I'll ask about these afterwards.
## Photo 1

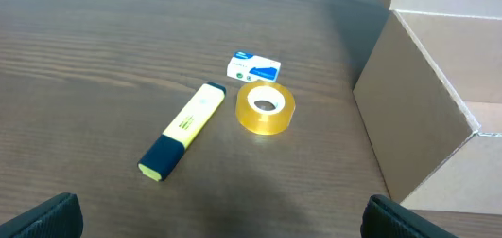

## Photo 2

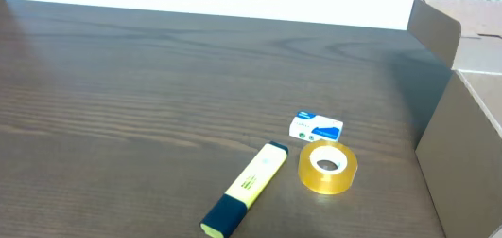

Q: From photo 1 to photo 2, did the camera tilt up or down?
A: up
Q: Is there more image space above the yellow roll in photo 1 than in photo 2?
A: no
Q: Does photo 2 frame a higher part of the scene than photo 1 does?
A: yes
